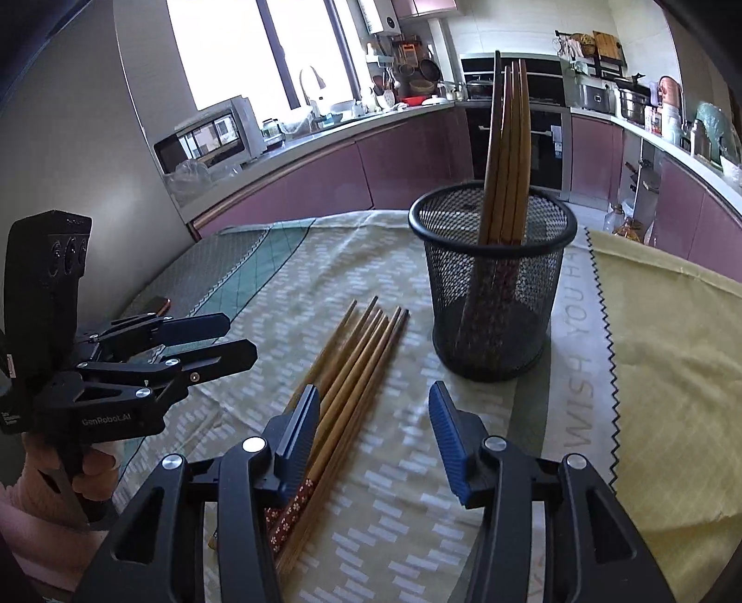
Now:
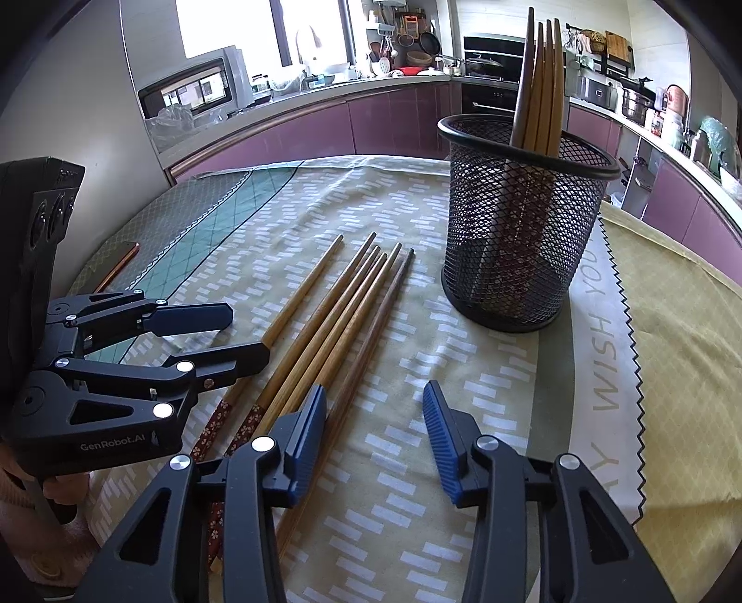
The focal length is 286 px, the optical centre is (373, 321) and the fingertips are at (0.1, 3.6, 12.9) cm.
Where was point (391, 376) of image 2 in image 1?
[386, 425]
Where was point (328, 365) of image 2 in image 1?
[336, 417]
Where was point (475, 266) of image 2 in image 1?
[455, 328]
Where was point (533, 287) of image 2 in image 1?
[507, 342]
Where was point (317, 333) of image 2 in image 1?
[330, 391]
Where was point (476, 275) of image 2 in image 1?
[456, 335]
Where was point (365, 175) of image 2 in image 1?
[370, 233]
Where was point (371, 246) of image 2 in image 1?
[374, 308]
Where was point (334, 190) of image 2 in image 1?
[342, 251]
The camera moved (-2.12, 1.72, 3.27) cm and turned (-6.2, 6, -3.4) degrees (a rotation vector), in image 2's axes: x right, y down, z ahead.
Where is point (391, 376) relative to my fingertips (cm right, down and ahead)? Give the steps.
Same point in image 1: (386, 425)
Lens distortion: small
With the camera's turn undone = (386, 425) rotated by (6.2, -6, 3.4) degrees = (351, 391)
Parallax in x = 351 - 391 = -40 px
Pixels from centre = 351 - 373 = -22 px
Depth = (focal length * move right - pixels from centre * move ahead) / parallax = (286 * (-2.12) - (-22) * 3.27) / (-40) = (-606.32 - (-71.94)) / (-40) = -534.38 / (-40) = 13.4 cm
Right of the camera = (x - centre x) * depth / focal length = (391 - 373) * 13.4 / 286 = 0.8 cm
Down from the camera = (y - centre y) * depth / focal length = (376 - 321) * 13.4 / 286 = 2.6 cm
From the fingertips = (right, down, depth) - fingertips = (0.8, 2.6, 13.4) - (0.1, 3.6, 12.9) = (0.7, -1.0, 0.5) cm
Is that point where the fingertips would close? maybe
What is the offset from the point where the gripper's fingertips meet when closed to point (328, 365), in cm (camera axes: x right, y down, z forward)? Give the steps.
Same point in image 1: (336, 417)
Lens distortion: small
With the camera's turn undone = (336, 417) rotated by (6.2, -6, 3.4) degrees = (302, 382)
Parallax in x = 302 - 328 = -26 px
Pixels from centre = 302 - 373 = -71 px
Depth = (focal length * move right - pixels from centre * move ahead) / parallax = (286 * (-2.12) - (-71) * 3.27) / (-26) = (-606.32 - (-232.17)) / (-26) = -374.15 / (-26) = 14.4 cm
Right of the camera = (x - centre x) * depth / focal length = (328 - 373) * 14.4 / 286 = -2.3 cm
Down from the camera = (y - centre y) * depth / focal length = (365 - 321) * 14.4 / 286 = 2.2 cm
From the fingertips = (right, down, depth) - fingertips = (-2.3, 2.2, 14.4) - (0.1, 3.6, 12.9) = (-2.4, -1.4, 1.5) cm
Is that point where the fingertips would close? no
